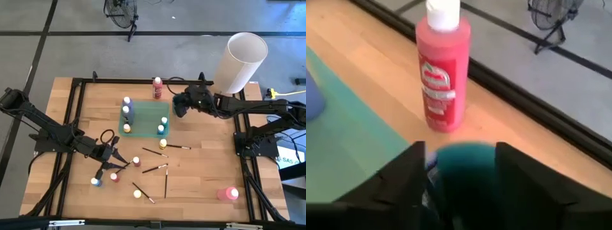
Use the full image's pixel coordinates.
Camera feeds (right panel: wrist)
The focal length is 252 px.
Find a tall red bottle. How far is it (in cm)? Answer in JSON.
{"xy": [443, 64], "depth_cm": 22.4}
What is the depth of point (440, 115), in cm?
28.5
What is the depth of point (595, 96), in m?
1.439
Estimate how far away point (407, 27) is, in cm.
42.2
